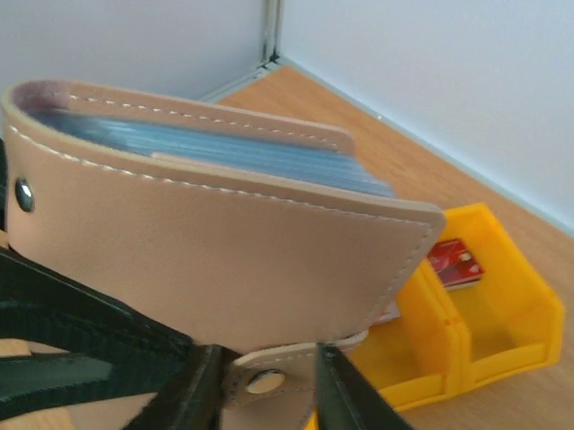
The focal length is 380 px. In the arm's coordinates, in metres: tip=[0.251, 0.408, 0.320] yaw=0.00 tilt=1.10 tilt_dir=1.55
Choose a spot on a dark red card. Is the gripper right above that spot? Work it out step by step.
Dark red card: at (457, 268)
Going straight down, the gripper lands at: (268, 366)
Gap right in the picture ~ 0.237 m
Gap up in the picture ~ 0.207 m
Picture right, in the arm's axes = (cos(yaw), sin(yaw)) = (cos(0.00), sin(0.00)) = (1.000, 0.000)
Picture up, in the arm's axes = (-sin(yaw), cos(yaw)) = (0.000, 1.000)
Move = gap right * picture right + gap up * picture up = 0.237 * (1.000, 0.000) + 0.207 * (0.000, 1.000) = (0.237, 0.207) m
New position = tip + move = (0.251, 0.408) + (0.237, 0.207) = (0.488, 0.615) m
Distance to move = sqrt(0.237**2 + 0.207**2) = 0.315 m
Lined up (within 0.02 m)? 0.315 >= 0.02, so no
